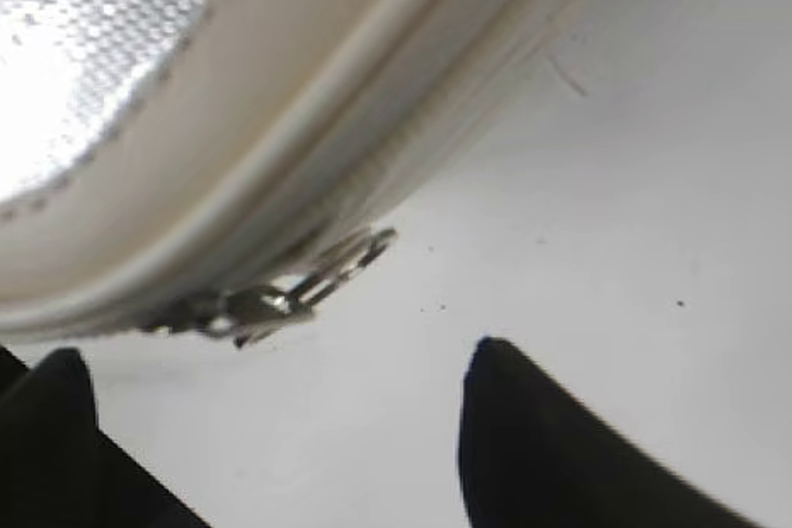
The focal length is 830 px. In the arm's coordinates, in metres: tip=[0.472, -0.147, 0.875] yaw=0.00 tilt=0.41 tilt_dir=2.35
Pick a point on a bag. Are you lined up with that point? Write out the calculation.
Bag: pixel (58, 99)
Going straight down, the gripper lands at: (385, 288)
Error right in the picture ≈ -0.009 m
Error up in the picture ≈ 0.044 m
Picture right, in the arm's axes = (cos(yaw), sin(yaw)) = (cos(0.00), sin(0.00)) = (1.000, 0.000)
Picture up, in the arm's axes = (-sin(yaw), cos(yaw)) = (0.000, 1.000)
Move = error right × picture right + error up × picture up = -0.009 × (1.000, 0.000) + 0.044 × (0.000, 1.000) = (-0.009, 0.044) m
Goal = tip + move = (0.472, -0.147) + (-0.009, 0.044) = (0.463, -0.103) m
Distance to move = √((-0.009)² + 0.044²) = 0.045 m
Lined up (within 0.02 m)? 0.045 ≥ 0.02, so no
